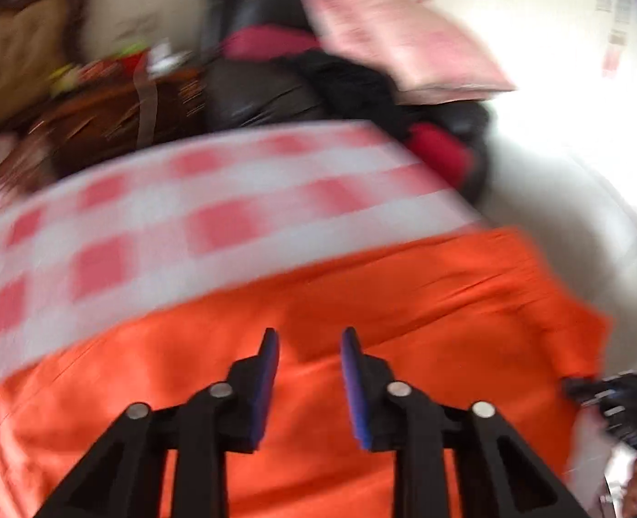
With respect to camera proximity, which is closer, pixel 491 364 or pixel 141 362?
pixel 141 362

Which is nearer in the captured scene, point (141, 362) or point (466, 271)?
point (141, 362)

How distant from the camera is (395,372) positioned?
0.148 metres

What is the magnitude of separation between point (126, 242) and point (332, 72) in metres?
0.606

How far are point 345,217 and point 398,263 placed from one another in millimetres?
74

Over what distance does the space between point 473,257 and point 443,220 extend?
83mm

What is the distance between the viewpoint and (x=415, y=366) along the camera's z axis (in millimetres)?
151

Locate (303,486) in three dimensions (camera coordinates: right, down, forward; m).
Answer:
(-0.006, 0.107, 0.102)

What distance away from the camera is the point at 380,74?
0.588 meters

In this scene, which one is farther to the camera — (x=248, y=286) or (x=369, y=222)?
(x=369, y=222)

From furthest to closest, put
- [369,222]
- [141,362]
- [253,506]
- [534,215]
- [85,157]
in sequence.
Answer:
1. [534,215]
2. [85,157]
3. [369,222]
4. [141,362]
5. [253,506]

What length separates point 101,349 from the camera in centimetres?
11.1

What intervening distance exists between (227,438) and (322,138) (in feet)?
1.200

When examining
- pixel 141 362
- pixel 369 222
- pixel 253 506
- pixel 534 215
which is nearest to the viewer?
pixel 253 506

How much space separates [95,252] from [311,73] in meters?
0.618

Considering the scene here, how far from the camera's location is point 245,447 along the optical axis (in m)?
0.065

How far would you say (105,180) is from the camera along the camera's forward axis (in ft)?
0.807

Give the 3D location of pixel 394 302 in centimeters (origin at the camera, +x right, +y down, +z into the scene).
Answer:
(5.1, 2.9, 18.4)

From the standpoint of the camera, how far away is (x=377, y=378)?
88mm

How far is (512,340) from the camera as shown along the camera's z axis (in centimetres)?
16.9

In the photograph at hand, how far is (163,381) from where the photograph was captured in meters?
0.115

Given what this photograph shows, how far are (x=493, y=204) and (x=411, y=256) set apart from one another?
39.17 inches

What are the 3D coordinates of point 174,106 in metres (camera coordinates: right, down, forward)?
(-0.455, -0.493, 0.722)
